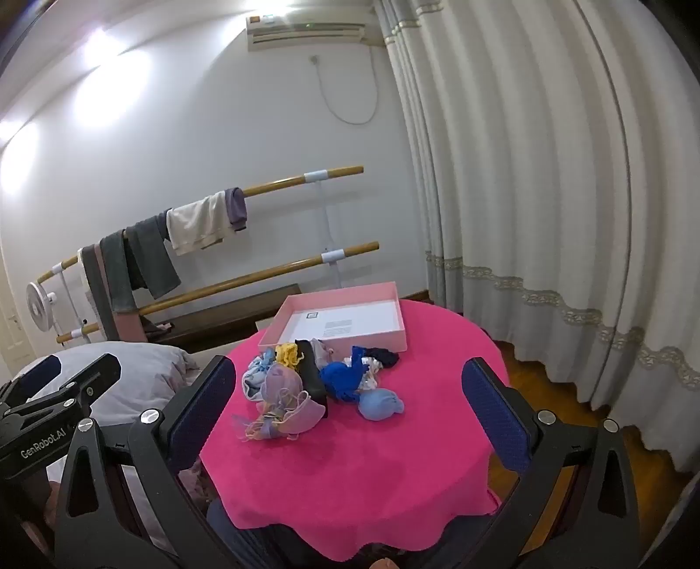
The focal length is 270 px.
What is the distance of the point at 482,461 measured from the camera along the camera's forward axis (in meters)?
0.243

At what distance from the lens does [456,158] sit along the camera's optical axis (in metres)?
1.292

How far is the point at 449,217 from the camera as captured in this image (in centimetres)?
155.7

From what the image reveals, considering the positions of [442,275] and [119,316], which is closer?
[119,316]

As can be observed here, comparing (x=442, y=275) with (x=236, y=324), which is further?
(x=442, y=275)

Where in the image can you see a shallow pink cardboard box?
(394, 324)

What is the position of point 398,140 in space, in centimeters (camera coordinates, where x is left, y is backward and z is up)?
(-38.5, -179.6, 105.5)

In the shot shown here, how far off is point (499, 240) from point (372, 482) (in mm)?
1291

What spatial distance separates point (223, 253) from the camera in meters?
1.667

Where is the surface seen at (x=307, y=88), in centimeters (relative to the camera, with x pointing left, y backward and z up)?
(26.9, -149.1, 132.4)

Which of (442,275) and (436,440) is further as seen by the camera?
(442,275)

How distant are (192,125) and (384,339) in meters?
1.764

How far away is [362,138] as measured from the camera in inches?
67.56

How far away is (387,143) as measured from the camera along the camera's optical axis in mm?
1778

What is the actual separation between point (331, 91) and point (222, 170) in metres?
0.925

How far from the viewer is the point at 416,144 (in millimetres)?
1593

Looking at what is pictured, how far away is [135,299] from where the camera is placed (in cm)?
137.6

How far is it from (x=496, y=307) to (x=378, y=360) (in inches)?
46.92
